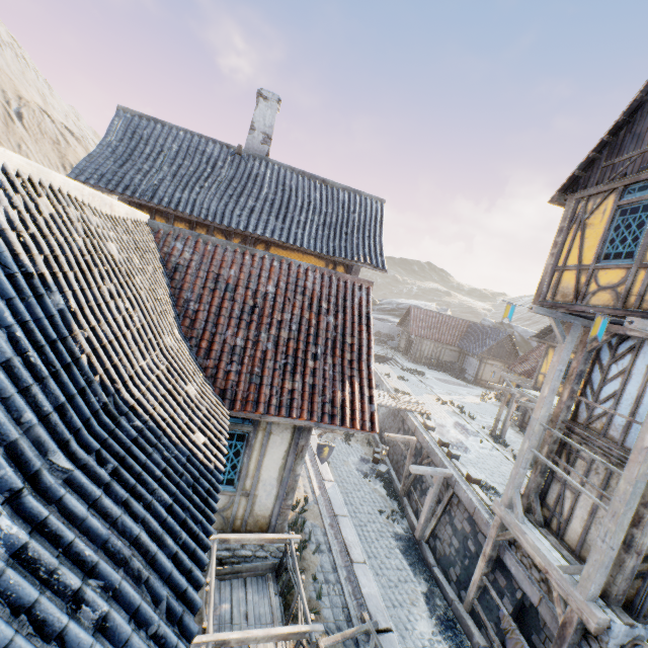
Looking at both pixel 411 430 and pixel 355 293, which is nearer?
pixel 355 293

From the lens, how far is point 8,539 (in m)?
1.55

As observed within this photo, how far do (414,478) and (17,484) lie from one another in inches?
646

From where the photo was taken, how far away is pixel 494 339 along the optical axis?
105 feet

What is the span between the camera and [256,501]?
269 inches

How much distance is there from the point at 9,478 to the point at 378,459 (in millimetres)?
18955

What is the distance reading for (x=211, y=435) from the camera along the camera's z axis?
14.7 ft

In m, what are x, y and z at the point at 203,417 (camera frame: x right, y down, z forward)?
(-1.72, 1.33, 4.62)

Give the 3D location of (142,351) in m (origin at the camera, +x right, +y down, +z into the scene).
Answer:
(-2.30, 0.35, 4.11)

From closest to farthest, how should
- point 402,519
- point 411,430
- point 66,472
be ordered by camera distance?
point 66,472
point 402,519
point 411,430

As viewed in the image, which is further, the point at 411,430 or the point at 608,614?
the point at 411,430

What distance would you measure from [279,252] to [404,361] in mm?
26497

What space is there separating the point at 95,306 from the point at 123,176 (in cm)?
844

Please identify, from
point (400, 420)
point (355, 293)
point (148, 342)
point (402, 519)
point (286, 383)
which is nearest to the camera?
point (148, 342)

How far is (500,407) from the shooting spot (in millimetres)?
18422

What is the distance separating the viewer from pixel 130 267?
4.83 m

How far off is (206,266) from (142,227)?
1.41 m

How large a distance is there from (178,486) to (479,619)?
11.3m

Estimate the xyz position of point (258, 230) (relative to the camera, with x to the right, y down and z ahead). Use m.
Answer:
(-2.12, -3.04, 10.52)

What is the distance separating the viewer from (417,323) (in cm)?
3662

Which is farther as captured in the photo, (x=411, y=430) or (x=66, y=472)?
(x=411, y=430)

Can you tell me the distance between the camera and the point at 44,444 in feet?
6.61

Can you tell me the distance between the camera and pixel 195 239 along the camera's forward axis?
24.4 feet
